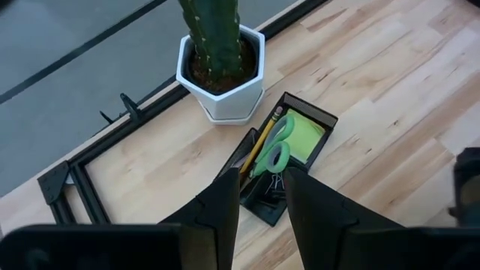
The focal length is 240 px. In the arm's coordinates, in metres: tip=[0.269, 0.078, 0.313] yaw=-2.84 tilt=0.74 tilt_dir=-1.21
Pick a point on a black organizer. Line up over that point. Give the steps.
Black organizer: at (268, 213)
Going straight down, the gripper lands at: (258, 221)
Offset right in the image ≈ 0.017 m
Offset up in the image ≈ 0.011 m
Image right, in the arm's axes = (cos(yaw), sin(yaw)) = (cos(-2.84), sin(-2.84)) = (-0.955, -0.297)
Image up, in the arm's axes = (-sin(yaw), cos(yaw)) = (0.297, -0.955)
Move = offset right · image right + offset up · image up = 0.017 · (-0.955, -0.297) + 0.011 · (0.297, -0.955) = (-0.013, -0.016) m
Target = tip + move = (0.269, 0.078) + (-0.013, -0.016) = (0.256, 0.062) m
Length of the move = √((-0.013)² + (-0.016)²) = 0.021 m
Lined up before the move (within 0.02 m)? 0.021 ≥ 0.02, so no
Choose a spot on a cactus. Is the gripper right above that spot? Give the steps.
Cactus: at (211, 15)
Going straight down, the gripper lands at: (258, 221)
Offset right in the image ≈ -0.048 m
Offset up in the image ≈ 0.202 m
Image right, in the arm's axes = (cos(yaw), sin(yaw)) = (cos(-2.84), sin(-2.84)) = (-0.955, -0.297)
Image up, in the arm's axes = (-sin(yaw), cos(yaw)) = (0.297, -0.955)
Move = offset right · image right + offset up · image up = -0.048 · (-0.955, -0.297) + 0.202 · (0.297, -0.955) = (0.106, -0.179) m
Target = tip + move = (0.269, 0.078) + (0.106, -0.179) = (0.375, -0.101) m
Length of the move = √(0.106² + (-0.179)²) = 0.208 m
Lined up (within 0.02 m)? 0.208 ≥ 0.02, so no
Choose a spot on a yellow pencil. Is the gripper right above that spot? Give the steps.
Yellow pencil: at (247, 163)
Going straight down, the gripper lands at: (258, 221)
Offset right in the image ≈ -0.015 m
Offset up in the image ≈ 0.078 m
Image right, in the arm's axes = (cos(yaw), sin(yaw)) = (cos(-2.84), sin(-2.84)) = (-0.955, -0.297)
Image up, in the arm's axes = (-sin(yaw), cos(yaw)) = (0.297, -0.955)
Move = offset right · image right + offset up · image up = -0.015 · (-0.955, -0.297) + 0.078 · (0.297, -0.955) = (0.037, -0.070) m
Target = tip + move = (0.269, 0.078) + (0.037, -0.070) = (0.306, 0.008) m
Length of the move = √(0.037² + (-0.070)²) = 0.079 m
Lined up (within 0.02 m)? 0.079 ≥ 0.02, so no
